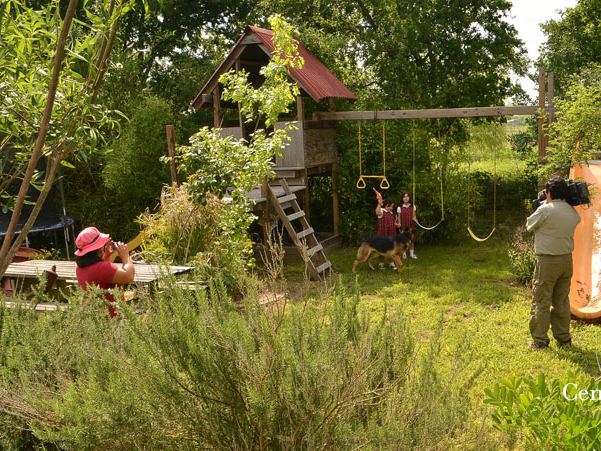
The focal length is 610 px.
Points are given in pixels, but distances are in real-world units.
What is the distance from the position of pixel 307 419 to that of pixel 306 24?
1638 centimetres

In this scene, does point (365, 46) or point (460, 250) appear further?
point (365, 46)

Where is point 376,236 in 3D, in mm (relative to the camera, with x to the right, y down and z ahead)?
(1436, 208, 11514)

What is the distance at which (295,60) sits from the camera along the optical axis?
1197 centimetres

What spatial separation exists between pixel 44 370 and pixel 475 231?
13.2 meters

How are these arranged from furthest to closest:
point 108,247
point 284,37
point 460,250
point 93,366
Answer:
1. point 460,250
2. point 284,37
3. point 108,247
4. point 93,366

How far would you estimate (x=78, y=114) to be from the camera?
2.17 metres

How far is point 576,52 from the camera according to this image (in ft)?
55.7

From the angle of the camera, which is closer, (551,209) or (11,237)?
(11,237)

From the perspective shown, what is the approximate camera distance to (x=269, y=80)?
1073 centimetres

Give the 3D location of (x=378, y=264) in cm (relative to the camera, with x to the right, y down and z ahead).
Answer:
(158, 79, 1237)

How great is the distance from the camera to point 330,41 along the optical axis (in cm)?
1603

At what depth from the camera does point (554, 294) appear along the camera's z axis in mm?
6785

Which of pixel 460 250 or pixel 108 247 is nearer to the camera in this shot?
pixel 108 247

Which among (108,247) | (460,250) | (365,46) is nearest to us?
(108,247)

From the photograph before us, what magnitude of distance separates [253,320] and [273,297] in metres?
0.15

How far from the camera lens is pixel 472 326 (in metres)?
7.97

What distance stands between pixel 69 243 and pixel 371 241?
8152 mm

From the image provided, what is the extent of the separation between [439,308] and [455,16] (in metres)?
10.1

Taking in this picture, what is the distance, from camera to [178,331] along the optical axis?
8.72 ft

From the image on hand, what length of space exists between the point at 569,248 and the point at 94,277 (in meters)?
4.90

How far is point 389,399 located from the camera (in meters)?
2.61

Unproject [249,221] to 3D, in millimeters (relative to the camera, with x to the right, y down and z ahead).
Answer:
(-780, -61, 9453)
